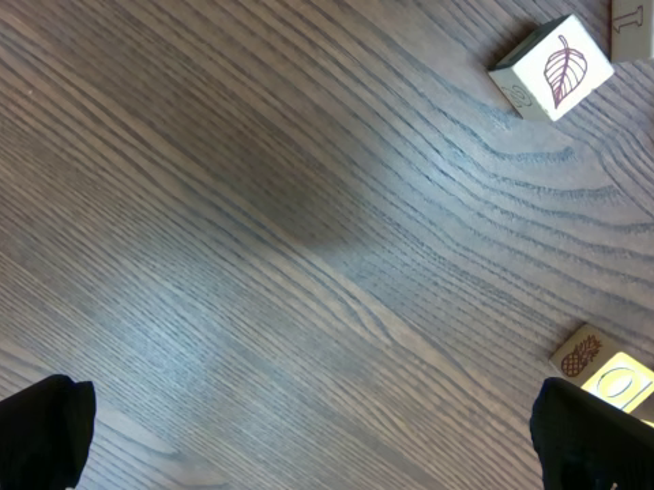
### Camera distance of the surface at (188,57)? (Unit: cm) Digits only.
21.0

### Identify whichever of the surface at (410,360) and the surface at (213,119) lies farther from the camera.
surface at (410,360)

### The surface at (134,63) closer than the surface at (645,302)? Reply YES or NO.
YES

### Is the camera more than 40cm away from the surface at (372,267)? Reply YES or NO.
NO

